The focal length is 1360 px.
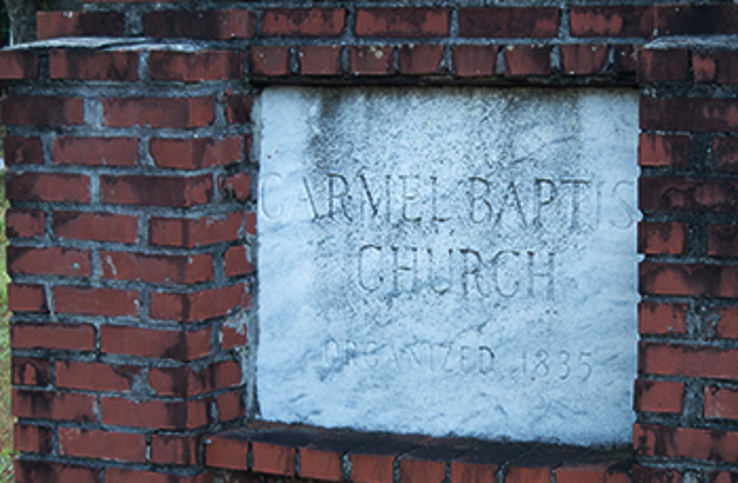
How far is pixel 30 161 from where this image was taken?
3.06 m

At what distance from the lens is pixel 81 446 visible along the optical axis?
120 inches

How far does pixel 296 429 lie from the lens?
306 cm

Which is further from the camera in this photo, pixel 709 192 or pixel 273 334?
pixel 273 334

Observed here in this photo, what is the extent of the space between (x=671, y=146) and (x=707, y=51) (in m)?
0.18

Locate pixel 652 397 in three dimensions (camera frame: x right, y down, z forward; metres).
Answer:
(0.54, 0.30, 2.54)

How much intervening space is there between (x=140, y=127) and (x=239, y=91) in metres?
0.23

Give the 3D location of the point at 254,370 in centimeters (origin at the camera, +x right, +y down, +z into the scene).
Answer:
(-26, 29, 312)

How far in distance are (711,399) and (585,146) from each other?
1.98ft

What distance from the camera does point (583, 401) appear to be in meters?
2.84

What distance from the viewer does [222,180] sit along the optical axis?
2997 mm

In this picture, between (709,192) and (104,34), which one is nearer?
(709,192)

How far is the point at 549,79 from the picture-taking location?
274cm

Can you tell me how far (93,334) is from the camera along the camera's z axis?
9.84 feet

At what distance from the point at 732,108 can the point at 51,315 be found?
1537 millimetres

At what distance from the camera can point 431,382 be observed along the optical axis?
297cm

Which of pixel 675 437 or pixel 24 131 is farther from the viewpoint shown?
pixel 24 131

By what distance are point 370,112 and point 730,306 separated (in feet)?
2.98

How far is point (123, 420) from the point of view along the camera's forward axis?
2990 millimetres

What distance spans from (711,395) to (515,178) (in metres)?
0.64

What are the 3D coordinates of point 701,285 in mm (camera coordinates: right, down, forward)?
(620, 82, 2506)
